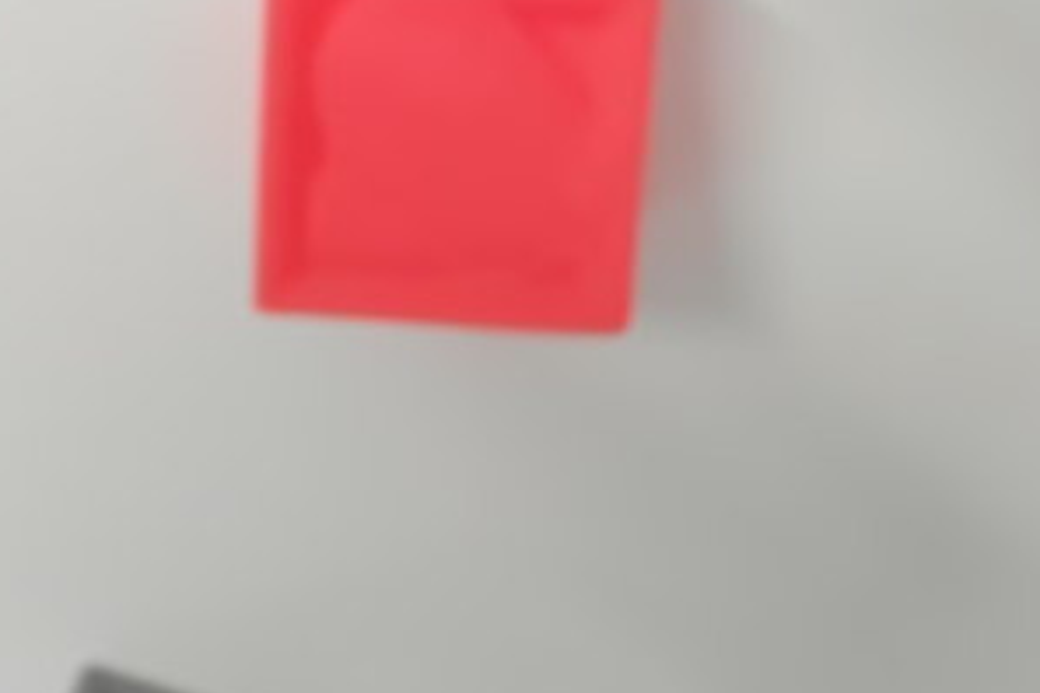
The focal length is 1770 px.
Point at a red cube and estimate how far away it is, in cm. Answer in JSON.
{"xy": [453, 54], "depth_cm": 24.3}
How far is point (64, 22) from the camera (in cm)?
29.3
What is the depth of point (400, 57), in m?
0.242
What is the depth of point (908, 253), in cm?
30.4
